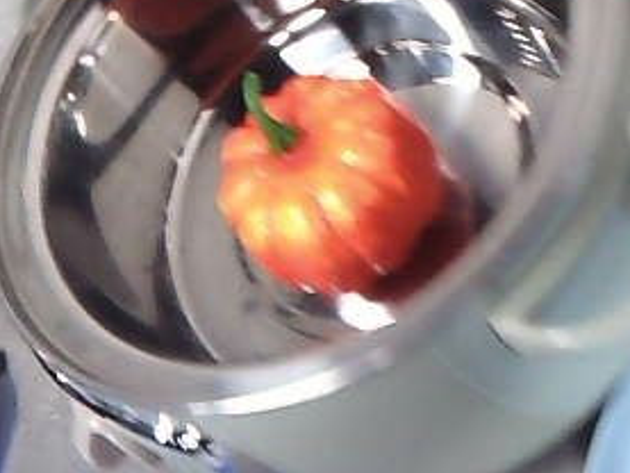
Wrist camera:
1. How much jaw opening does the orange pumpkin require?
[1] 163 millimetres [2] 311 millimetres [3] 44 millimetres [4] 85 millimetres
[4] 85 millimetres
2. which one closer to camera, the steamer or the orange pumpkin?
[1] the steamer [2] the orange pumpkin
[1] the steamer
